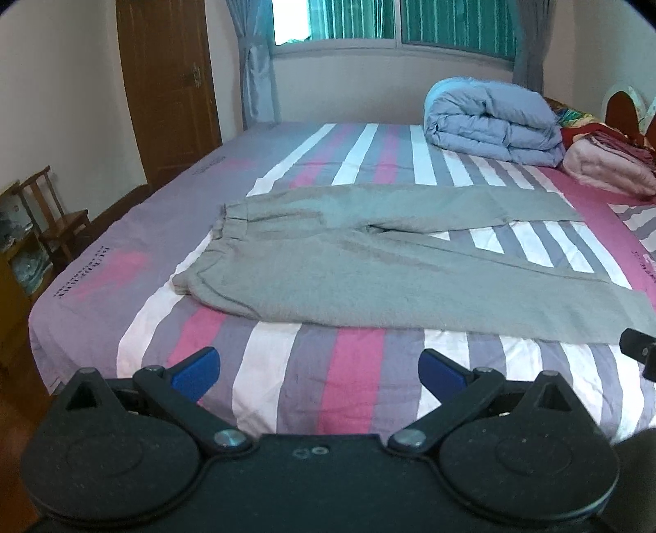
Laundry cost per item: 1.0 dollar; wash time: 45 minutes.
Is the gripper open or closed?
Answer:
It is open.
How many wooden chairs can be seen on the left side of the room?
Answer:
There is one wooden chair.
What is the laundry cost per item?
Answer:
1.0 dollar
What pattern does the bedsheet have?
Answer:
It has stripes in white, pink and greyish purple.
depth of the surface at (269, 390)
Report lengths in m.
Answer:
0.311 metres from the camera.
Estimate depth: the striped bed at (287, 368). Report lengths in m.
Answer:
I'd estimate 0.328 metres.
